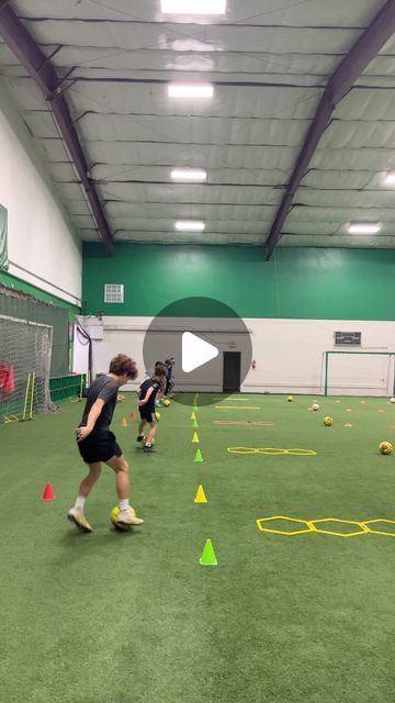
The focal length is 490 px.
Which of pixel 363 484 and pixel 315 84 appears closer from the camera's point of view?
pixel 363 484

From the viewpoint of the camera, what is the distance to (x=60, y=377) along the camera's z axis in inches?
692

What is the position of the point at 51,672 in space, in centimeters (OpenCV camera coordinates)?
(-75, 164, 251)

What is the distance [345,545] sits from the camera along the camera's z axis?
4359 mm

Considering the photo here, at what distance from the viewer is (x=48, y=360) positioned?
48.2 ft

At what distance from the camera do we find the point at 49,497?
5.62 meters

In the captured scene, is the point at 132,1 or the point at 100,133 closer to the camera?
the point at 132,1

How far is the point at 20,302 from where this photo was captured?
45.1 feet

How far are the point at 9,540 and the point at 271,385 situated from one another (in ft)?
65.9

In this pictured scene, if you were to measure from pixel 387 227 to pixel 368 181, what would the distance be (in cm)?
455

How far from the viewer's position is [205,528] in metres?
4.69

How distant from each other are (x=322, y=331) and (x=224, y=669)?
72.2 feet

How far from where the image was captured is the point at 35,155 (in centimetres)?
1569

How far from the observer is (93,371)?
23141mm

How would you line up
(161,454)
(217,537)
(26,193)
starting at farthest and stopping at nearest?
(26,193) > (161,454) > (217,537)

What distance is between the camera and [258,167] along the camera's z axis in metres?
17.0

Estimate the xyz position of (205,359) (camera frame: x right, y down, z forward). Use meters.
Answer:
(0.40, 0.40, 23.86)

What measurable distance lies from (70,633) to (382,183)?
60.7ft

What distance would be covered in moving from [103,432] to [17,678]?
2136mm

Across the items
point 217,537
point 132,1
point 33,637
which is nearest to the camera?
point 33,637

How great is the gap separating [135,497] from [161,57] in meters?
11.0

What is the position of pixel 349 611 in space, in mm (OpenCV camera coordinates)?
(994, 1697, 3205)

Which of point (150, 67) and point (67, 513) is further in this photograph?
point (150, 67)
